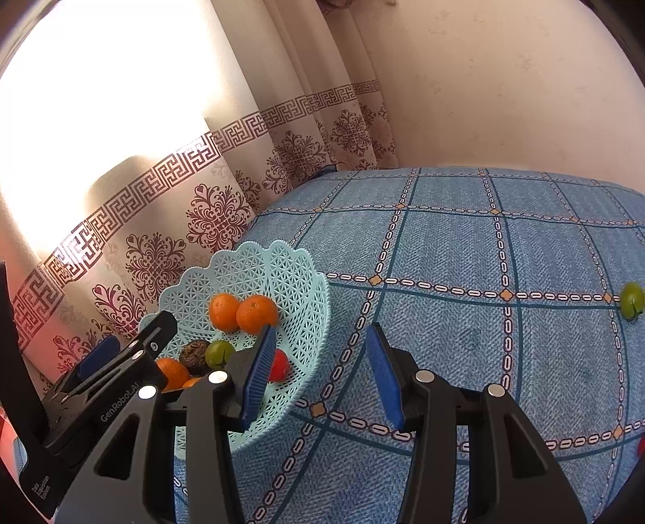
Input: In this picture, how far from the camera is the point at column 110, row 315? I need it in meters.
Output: ~0.222 m.
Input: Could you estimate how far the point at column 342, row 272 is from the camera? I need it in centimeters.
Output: ~25.7 cm.
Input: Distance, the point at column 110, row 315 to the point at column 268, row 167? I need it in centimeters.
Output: ~37.4 cm.
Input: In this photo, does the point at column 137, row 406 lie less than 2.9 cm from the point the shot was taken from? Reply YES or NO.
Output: NO.
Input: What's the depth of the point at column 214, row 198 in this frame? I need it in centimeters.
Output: ~36.4 cm.
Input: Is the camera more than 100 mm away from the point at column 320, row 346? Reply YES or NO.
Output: YES.
